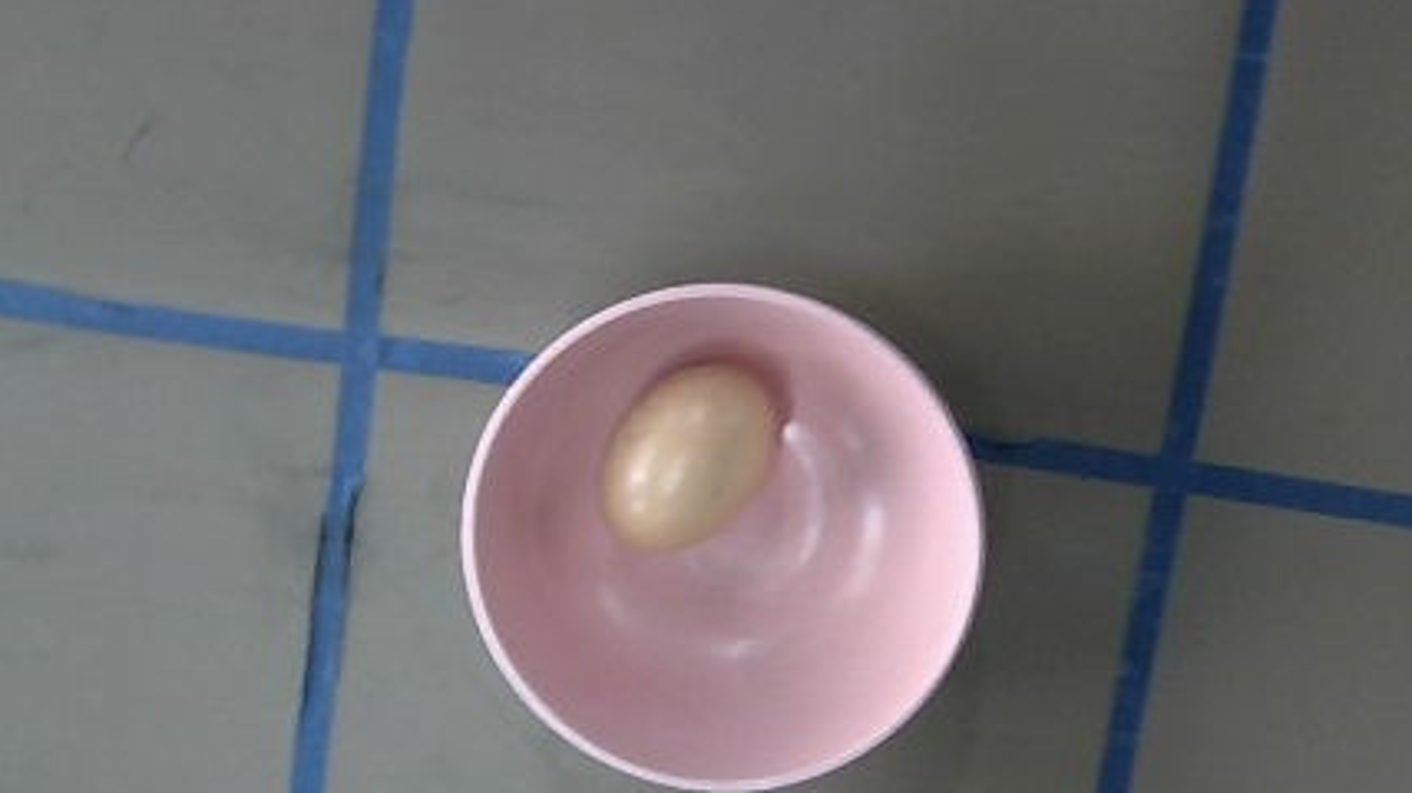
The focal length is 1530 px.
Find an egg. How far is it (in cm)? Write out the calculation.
Position in the image: (696, 444)
Edges: (614, 531), (761, 383)
Span in pixels = √((761 − 614)² + (531 − 383)²) = 209 px
Physical span ≈ 5.9 cm
Depth = focal length × physical span ÷ span in pixels = 1530 × 5.9 ÷ 209 = 43.2 cm
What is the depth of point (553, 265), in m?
0.448
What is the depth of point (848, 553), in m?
0.437
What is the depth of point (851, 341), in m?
0.386
